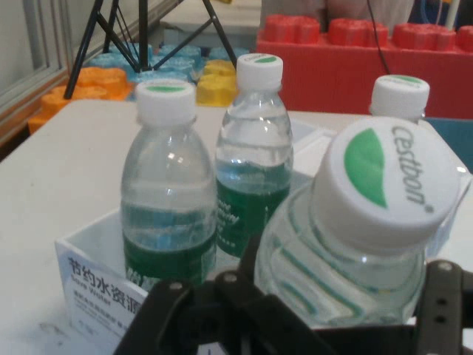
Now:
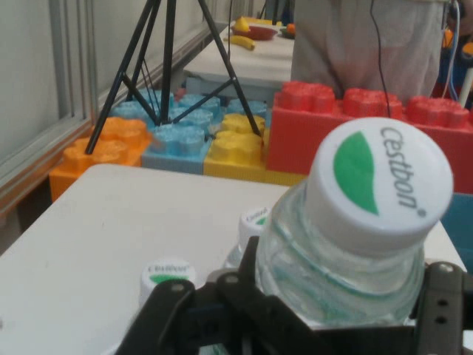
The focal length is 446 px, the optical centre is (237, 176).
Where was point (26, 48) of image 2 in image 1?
out of view
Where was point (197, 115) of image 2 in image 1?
[178, 62]
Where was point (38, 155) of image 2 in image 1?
[14, 102]
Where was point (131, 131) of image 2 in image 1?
[110, 78]
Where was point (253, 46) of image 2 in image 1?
[230, 0]
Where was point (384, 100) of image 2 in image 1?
[371, 26]
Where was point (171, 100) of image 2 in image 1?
[150, 51]
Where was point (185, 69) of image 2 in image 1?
[161, 20]
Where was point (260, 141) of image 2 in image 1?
hidden
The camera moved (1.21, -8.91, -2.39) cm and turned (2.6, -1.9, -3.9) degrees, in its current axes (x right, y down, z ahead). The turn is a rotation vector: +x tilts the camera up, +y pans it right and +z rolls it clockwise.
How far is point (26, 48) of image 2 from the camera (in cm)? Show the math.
Match in image 1: out of view, so can't triangulate
Estimated depth ~ 94.7 cm
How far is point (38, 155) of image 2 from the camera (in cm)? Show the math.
Match in image 1: (14, 102)
Lens distortion: small
With the camera's turn undone = (14, 102) rotated by (-2.6, 1.9, 3.9) degrees = (38, 110)
Disparity in y = 110 - 155 = -45 px
Pixels from centre = 110 - 176 = -66 px
Depth = (focal length * move down - pixels from centre * move ahead) / disparity = (446 * (-8.91) - (-66) * (-2.39)) / (-45) = (-3973.86 - 157.74) / (-45) = -4131.6 / (-45) = 91.8 cm
